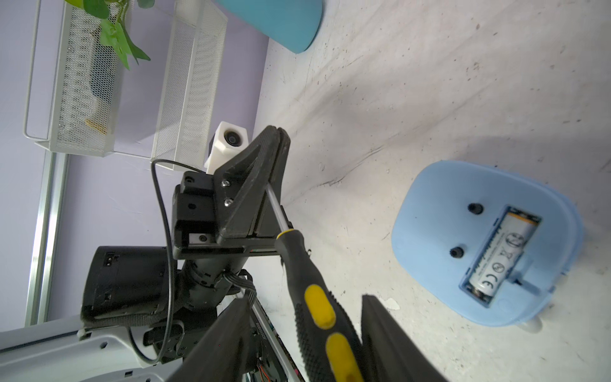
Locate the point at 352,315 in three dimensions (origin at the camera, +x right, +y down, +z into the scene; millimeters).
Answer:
(61, 144, 257)

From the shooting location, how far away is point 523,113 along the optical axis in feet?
0.51

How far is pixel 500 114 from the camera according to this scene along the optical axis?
16.5 centimetres

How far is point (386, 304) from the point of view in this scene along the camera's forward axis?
22.3cm

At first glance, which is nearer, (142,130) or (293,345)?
(293,345)

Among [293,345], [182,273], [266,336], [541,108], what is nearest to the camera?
[541,108]

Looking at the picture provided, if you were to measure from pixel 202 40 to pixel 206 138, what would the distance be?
7.06 inches

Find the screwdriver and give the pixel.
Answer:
(305, 284)

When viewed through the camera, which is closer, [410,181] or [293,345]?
[410,181]

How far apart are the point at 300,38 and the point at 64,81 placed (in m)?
0.39

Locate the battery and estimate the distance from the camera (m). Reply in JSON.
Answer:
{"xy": [499, 255], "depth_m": 0.129}

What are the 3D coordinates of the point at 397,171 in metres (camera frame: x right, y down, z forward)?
(0.103, -0.015, 0.230)

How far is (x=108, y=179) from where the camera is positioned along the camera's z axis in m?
0.50

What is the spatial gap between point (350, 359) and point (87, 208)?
0.66 m

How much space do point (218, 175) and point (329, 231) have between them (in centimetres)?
17.7

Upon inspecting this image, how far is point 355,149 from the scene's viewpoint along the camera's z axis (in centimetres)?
28.4

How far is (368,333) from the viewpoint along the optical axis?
80 mm

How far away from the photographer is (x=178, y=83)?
520 millimetres

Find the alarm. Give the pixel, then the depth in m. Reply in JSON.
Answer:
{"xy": [439, 238], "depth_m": 0.154}

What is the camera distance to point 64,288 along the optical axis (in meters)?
0.49
